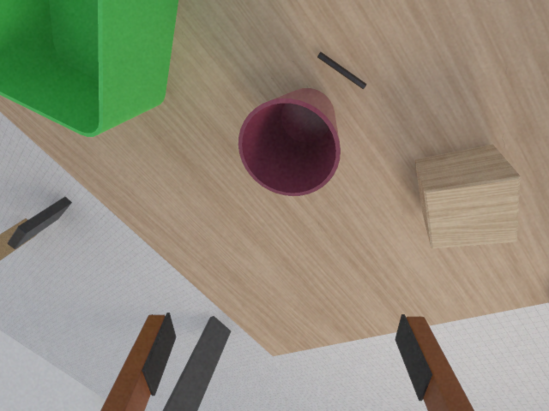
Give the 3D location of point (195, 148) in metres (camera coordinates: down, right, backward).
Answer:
(-0.064, -0.090, -0.325)

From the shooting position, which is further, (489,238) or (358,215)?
(358,215)

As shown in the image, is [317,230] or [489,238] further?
[317,230]

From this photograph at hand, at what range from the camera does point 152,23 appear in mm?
228

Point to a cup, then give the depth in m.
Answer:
(292, 143), 0.278 m

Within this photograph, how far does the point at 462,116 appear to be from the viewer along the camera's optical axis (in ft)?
0.787

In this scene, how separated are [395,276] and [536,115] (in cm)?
20.7

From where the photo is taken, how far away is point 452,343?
4.718 feet

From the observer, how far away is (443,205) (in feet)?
0.735

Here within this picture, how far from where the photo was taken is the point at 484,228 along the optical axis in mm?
226

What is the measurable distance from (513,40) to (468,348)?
1655 millimetres

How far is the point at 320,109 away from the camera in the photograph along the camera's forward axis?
0.631 ft

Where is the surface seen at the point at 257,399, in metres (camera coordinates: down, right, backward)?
(1.617, -0.144, -2.422)

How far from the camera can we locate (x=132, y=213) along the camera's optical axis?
415 millimetres

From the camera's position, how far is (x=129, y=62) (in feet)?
0.735

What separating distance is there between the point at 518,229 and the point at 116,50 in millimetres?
377

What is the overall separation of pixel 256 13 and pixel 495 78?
7.53 inches

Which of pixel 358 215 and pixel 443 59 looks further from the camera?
pixel 358 215
